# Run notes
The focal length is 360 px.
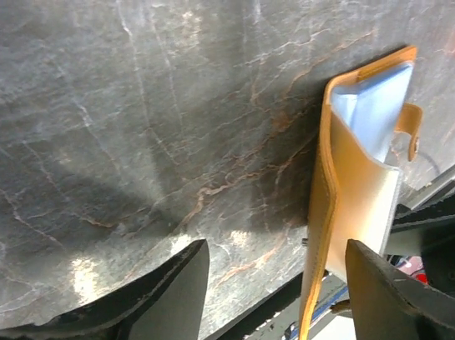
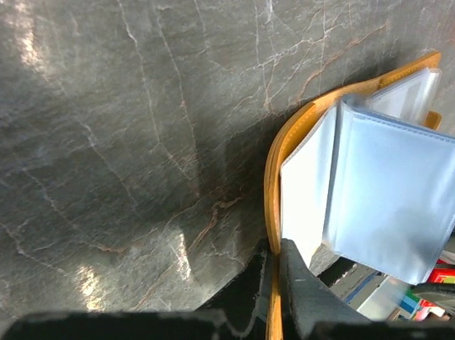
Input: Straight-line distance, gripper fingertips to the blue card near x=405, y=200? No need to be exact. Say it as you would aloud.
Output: sixty-one millimetres
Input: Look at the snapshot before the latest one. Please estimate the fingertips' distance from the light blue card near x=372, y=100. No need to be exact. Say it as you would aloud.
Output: ninety-three millimetres
